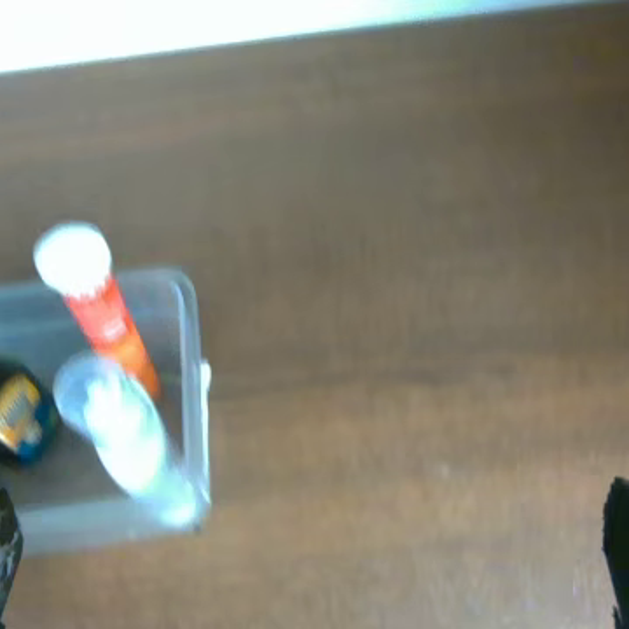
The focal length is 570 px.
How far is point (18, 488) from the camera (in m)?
0.36
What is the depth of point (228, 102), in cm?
55.5
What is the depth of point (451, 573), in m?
0.32
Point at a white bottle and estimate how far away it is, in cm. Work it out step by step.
Pixel: (109, 411)
Edge pixels: (103, 464), (158, 418)
Apparent size = √((158 - 103)² + (464 - 418)²) = 72 px
Physical size ≈ 3.2 cm
Distance = focal length · physical size / apparent size = 570 · 3.2 / 72 = 25.3 cm
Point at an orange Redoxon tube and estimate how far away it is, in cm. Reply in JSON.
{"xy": [70, 252], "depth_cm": 27.5}
